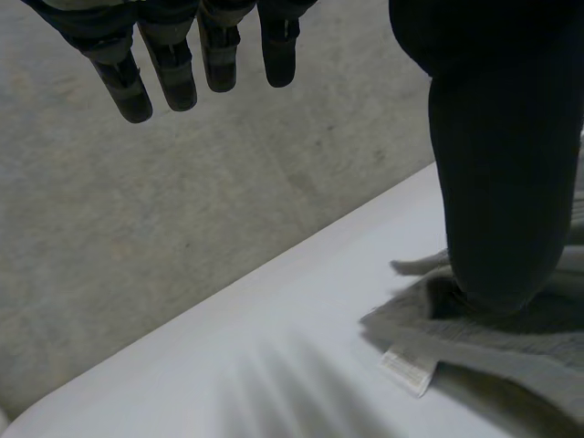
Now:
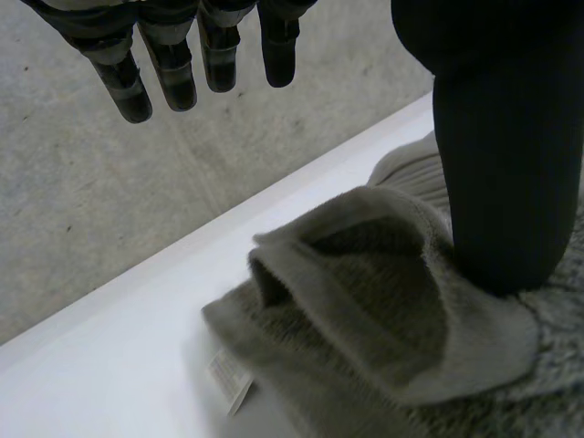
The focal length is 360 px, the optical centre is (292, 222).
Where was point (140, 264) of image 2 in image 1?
[244, 278]
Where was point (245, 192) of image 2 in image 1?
[332, 215]
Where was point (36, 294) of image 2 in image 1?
[160, 300]
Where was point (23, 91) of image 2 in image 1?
[159, 132]
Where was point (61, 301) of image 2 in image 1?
[179, 308]
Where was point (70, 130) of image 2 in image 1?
[192, 162]
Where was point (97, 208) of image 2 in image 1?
[210, 228]
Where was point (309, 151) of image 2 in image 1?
[389, 178]
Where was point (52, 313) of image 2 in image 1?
[172, 317]
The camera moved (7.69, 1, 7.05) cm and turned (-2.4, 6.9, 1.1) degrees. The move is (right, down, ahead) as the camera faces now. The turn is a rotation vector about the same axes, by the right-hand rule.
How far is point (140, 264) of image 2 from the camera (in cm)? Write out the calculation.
Same point in image 1: (244, 278)
Lens distortion: small
Corrected for the turn = (244, 278) rotated by (2.4, -6.9, -1.1) degrees = (200, 265)
Parallax in x = 200 - 140 = 60 px
Pixels from centre = 200 - 292 = -92 px
Depth = (focal length · move right - pixels from centre · move ahead) / parallax = (360 · 7.69 - (-92) · 7.05) / 60 = (2768.4 - (-648.6)) / 60 = 3417 / 60 = 57.0 cm
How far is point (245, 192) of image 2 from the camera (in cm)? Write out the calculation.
Same point in image 1: (332, 215)
Lens distortion: small
Corrected for the turn = (332, 215) rotated by (2.4, -6.9, -1.1) degrees = (288, 200)
Parallax in x = 288 - 245 = 43 px
Pixels from centre = 288 - 292 = -4 px
Depth = (focal length · move right - pixels from centre · move ahead) / parallax = (360 · 7.69 - (-4) · 7.05) / 43 = (2768.4 - (-28.2)) / 43 = 2796.6 / 43 = 65.0 cm
